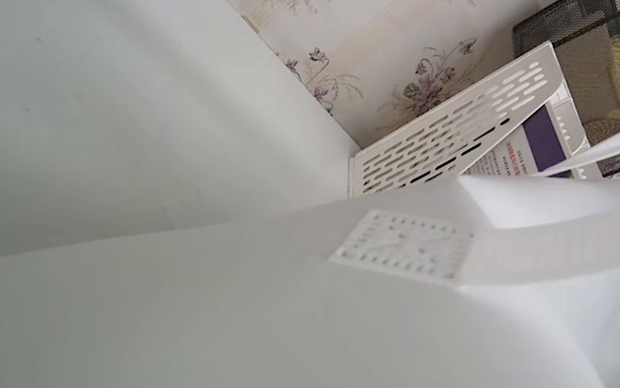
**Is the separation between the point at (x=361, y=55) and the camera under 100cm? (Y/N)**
Y

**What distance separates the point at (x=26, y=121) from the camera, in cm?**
Maybe 31.0cm.

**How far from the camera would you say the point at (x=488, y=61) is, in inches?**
It's roughly 26.5in from the lens.

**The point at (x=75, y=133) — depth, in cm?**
That's 33.2cm.

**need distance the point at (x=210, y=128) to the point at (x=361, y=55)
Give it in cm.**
That's roughly 29.1cm.

